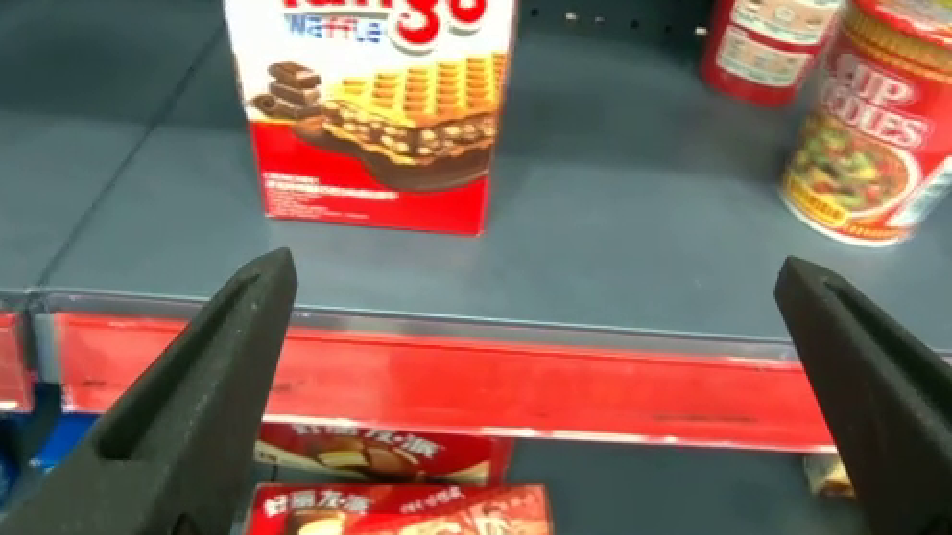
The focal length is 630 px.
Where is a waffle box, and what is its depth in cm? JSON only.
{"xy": [365, 79], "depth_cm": 24.7}
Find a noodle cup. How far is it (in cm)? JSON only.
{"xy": [924, 102], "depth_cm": 26.4}
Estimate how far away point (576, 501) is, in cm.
70.6
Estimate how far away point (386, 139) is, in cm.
26.3
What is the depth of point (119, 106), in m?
0.342
